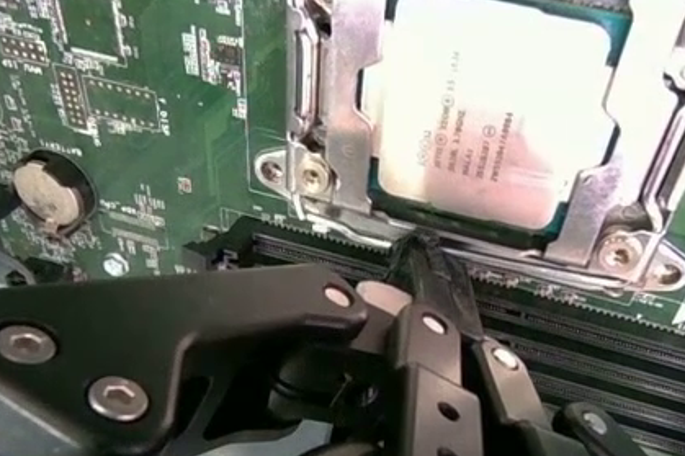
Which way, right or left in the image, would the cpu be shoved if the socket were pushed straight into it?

right

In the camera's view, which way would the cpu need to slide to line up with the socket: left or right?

left

